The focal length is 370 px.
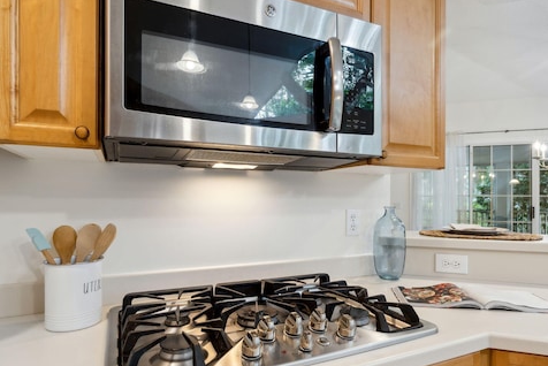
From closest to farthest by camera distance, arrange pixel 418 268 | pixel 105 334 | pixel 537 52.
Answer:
1. pixel 105 334
2. pixel 418 268
3. pixel 537 52

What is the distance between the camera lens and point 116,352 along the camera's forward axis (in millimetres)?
749

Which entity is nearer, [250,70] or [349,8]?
[250,70]

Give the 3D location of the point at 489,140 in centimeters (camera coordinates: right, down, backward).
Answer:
(314, -60, -537)

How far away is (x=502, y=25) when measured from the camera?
3.13 metres

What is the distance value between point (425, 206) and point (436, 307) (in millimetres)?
4876

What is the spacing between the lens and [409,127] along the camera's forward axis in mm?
1274

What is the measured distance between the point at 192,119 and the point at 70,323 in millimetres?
600

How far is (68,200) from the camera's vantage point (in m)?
1.11

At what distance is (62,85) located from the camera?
840 mm

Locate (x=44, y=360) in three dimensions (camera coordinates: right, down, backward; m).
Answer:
(-0.47, 0.37, -0.73)

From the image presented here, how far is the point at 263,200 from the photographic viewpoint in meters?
1.40

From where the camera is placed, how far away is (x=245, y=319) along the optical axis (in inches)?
36.8

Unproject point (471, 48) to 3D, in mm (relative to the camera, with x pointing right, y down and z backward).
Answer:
(2009, -1355, -3812)

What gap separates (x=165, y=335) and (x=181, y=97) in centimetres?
56

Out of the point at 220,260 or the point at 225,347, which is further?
the point at 220,260

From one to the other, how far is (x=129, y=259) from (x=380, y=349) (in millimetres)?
804

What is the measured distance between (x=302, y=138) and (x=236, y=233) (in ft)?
1.58

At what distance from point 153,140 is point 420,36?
101 cm

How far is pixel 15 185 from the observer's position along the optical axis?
3.45ft

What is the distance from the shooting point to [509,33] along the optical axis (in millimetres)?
3361

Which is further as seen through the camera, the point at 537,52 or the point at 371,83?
the point at 537,52

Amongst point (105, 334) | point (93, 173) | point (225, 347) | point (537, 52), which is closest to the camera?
point (225, 347)
